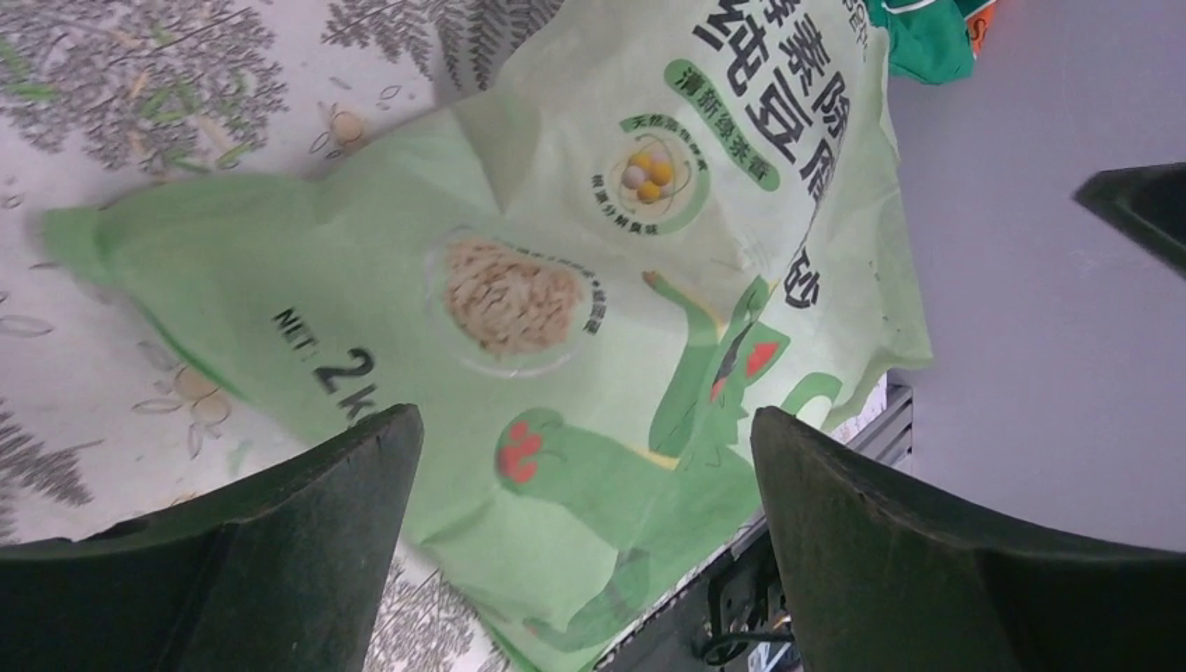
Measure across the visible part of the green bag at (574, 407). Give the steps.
True span ≈ 21.0 cm
Edge pixels: (453, 107), (653, 601)
Apparent span = √((653 − 453)² + (601 − 107)²) = 533 px
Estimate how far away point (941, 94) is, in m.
0.581
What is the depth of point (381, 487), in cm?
12.2
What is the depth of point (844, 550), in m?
0.096
